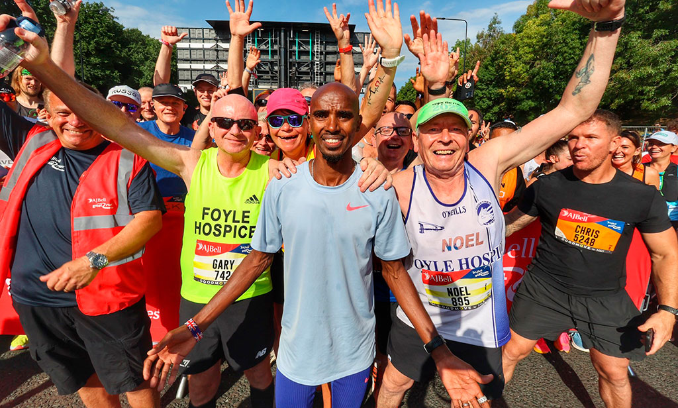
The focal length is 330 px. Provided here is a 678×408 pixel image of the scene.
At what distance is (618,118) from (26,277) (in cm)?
469

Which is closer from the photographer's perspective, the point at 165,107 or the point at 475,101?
the point at 165,107

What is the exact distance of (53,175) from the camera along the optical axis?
88.4 inches

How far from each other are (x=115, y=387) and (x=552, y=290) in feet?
11.7

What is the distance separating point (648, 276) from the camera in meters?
3.86

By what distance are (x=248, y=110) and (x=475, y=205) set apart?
5.71 feet

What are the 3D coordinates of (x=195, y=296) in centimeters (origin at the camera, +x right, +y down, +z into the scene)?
(-104, 67, 240)

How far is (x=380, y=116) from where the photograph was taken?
295 cm

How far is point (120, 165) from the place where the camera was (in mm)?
2295

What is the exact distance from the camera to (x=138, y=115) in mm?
4707

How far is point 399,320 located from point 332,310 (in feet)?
2.69

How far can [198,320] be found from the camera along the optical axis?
1.87 m

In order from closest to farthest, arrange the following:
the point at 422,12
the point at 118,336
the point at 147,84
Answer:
1. the point at 118,336
2. the point at 422,12
3. the point at 147,84

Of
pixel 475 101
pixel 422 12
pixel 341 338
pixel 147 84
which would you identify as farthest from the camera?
pixel 147 84

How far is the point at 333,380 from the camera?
2006mm

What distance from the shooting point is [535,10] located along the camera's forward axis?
124 ft

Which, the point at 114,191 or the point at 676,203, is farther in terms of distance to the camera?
the point at 676,203

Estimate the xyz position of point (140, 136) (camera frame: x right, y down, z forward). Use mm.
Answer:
(-1350, -461, 2258)

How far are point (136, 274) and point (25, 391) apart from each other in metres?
2.05

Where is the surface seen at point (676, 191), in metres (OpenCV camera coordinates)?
(4.88, -0.19, 4.82)

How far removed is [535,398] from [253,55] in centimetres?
557

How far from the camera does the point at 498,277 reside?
232 centimetres
